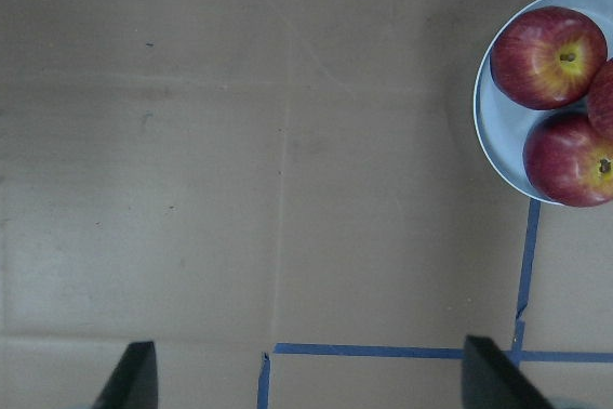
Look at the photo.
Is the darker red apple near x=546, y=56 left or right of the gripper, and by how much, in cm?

right by 19

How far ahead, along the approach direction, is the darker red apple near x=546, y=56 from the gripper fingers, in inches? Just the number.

9

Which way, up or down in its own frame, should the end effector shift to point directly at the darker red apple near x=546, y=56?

up

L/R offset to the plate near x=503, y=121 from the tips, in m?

right by 0.19

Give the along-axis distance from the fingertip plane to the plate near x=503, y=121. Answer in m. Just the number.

0.29

